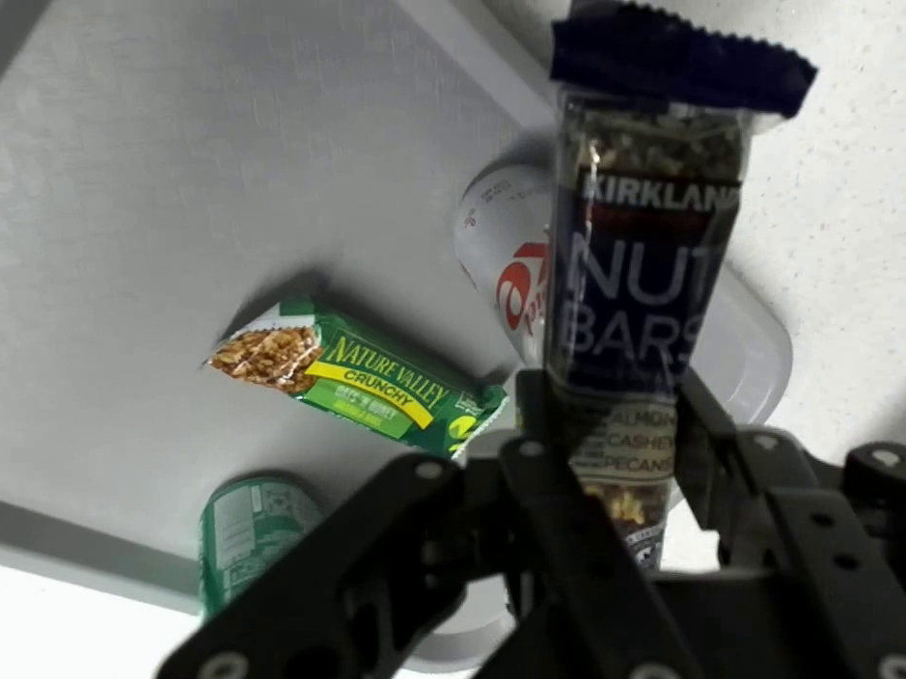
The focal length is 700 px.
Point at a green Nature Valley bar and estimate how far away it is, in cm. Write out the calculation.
Position in the image: (368, 378)
Edge pixels: (341, 419), (376, 330)
Span in the image = √((376 − 341)² + (419 − 330)²) = 96 px
Real span ≈ 4.4 cm
Depth = focal length × real span / span in the image = 700 × 4.4 / 96 = 32.1 cm
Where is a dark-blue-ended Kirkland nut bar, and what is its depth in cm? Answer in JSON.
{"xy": [643, 260], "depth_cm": 12.9}
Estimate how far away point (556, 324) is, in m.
0.14
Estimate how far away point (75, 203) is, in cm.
25.2
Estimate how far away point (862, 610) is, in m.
0.08
